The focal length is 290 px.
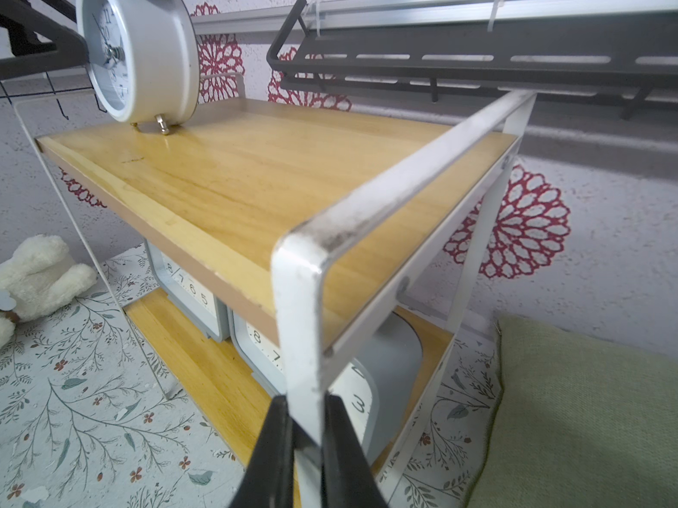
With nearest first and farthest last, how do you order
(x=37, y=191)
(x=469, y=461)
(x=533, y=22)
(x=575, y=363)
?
(x=533, y=22)
(x=575, y=363)
(x=469, y=461)
(x=37, y=191)

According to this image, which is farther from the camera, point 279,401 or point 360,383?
point 360,383

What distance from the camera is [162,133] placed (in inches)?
7.95

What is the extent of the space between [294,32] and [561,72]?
38.3 cm

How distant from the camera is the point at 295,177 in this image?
0.488 ft

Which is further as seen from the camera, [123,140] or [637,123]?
[637,123]

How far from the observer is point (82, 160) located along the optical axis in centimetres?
15.7

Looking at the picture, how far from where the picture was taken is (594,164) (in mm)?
369

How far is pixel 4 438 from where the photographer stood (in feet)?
1.09

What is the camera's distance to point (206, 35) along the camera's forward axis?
0.61m

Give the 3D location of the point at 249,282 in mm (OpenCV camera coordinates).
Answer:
(-26, 8, 82)

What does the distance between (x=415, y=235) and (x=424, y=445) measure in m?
0.36

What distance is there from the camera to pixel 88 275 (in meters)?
0.50

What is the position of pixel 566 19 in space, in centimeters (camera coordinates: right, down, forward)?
(21.3, -20.9, 29.7)

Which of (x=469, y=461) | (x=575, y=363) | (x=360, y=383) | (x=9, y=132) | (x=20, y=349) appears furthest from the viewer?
(x=9, y=132)

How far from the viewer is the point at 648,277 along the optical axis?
1.277 feet

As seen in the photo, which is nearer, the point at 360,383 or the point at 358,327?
the point at 358,327

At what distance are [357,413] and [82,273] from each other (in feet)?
1.98

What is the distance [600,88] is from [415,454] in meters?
0.38

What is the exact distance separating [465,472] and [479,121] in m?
0.37

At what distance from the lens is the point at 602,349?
1.143 feet

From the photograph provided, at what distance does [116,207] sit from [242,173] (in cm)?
6.2

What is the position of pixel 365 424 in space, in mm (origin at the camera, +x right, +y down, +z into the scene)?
(13, 84, 157)
